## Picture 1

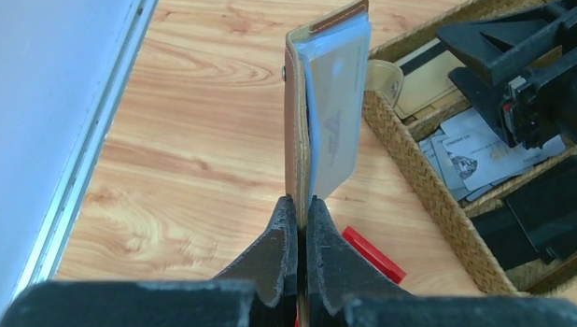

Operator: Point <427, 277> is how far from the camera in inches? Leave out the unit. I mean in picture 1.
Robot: 14.3
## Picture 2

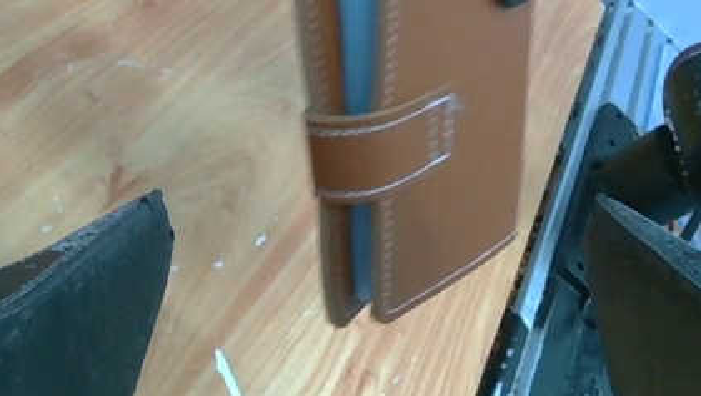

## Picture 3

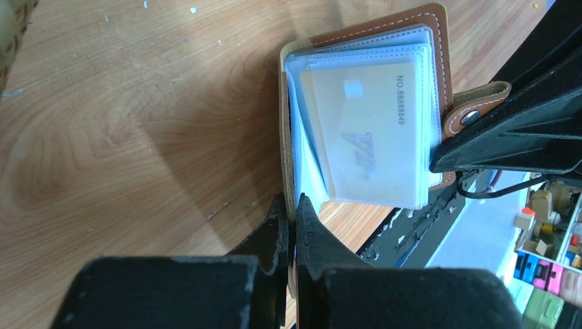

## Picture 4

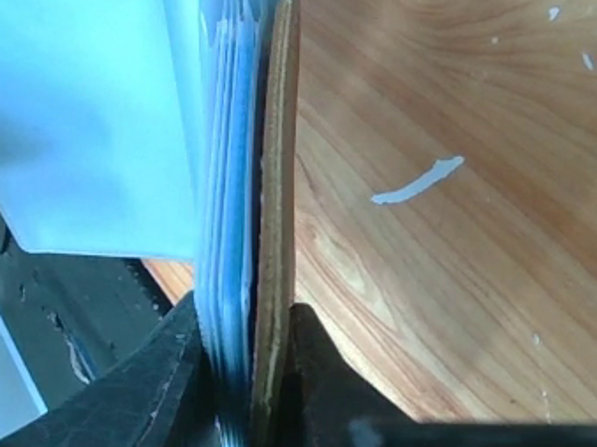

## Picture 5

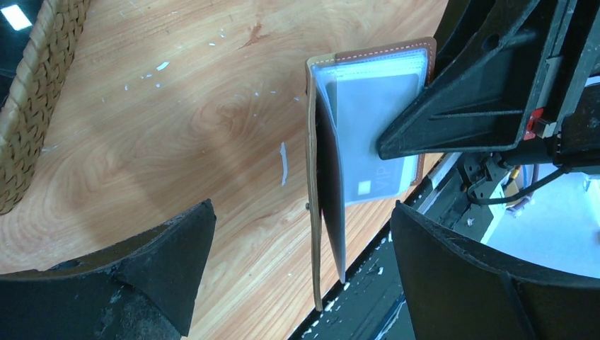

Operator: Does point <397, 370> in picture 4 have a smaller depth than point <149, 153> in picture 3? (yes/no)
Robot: no
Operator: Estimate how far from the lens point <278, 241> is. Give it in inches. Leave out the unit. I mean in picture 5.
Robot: 9.2
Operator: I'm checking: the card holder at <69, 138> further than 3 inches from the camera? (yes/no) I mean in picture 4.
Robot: yes
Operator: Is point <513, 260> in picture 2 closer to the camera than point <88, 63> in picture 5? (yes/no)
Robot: no
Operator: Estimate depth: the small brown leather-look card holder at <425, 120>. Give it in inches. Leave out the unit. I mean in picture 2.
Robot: 6.8
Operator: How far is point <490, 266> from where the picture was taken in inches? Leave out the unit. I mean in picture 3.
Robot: 25.4
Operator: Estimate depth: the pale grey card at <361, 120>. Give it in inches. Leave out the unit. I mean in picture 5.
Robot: 6.9
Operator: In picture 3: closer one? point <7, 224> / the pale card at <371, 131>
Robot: point <7, 224>
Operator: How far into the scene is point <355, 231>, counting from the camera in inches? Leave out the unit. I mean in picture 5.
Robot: 10.9
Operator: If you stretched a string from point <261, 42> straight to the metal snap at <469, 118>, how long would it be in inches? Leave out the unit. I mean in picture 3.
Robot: 4.2
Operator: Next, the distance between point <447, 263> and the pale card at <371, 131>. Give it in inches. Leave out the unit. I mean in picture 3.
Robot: 14.5
